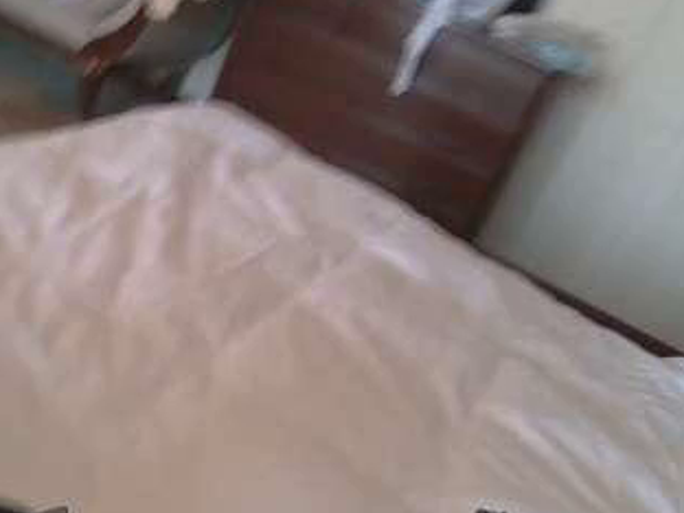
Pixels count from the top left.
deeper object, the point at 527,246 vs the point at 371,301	the point at 527,246
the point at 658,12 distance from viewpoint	3.34m
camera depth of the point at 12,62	3.69m
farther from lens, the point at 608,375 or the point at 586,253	the point at 586,253
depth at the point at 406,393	1.08m
